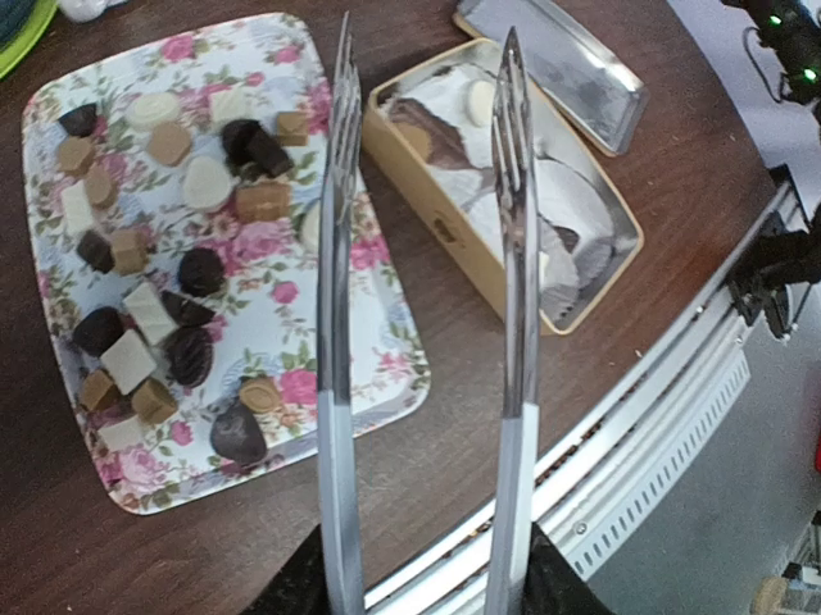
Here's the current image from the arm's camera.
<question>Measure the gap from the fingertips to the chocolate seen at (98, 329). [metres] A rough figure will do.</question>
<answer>0.22 m</answer>
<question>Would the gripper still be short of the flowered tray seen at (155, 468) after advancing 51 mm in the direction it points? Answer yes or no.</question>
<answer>yes</answer>
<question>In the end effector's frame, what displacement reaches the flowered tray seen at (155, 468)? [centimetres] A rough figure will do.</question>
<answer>16 cm to the left; 8 cm down; 10 cm forward</answer>
